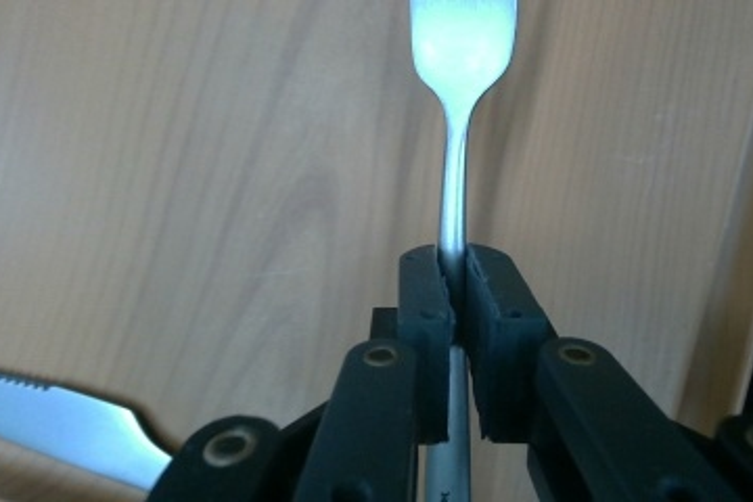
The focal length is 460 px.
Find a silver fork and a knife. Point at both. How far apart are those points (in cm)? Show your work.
Silver fork: pixel (461, 28), depth ≈ 9.0 cm
Knife: pixel (76, 427), depth ≈ 13.9 cm
Offset in the image plane ≈ 15.0 cm
Depth offset = 13.9 − 9.0 = 4.9 cm
Total distance = √(offset in the image plane² + depth offset²) = √(15.0² + 4.9²) = 15.8 cm
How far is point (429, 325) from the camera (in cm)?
7.4
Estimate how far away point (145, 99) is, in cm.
14.1
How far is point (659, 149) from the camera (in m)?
0.13
